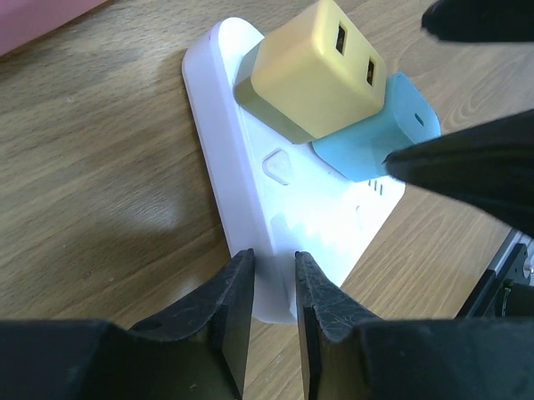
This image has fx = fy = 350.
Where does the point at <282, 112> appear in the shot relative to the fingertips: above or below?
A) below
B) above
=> B
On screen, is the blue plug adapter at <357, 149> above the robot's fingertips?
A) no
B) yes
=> B
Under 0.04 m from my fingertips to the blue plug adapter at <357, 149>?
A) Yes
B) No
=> B
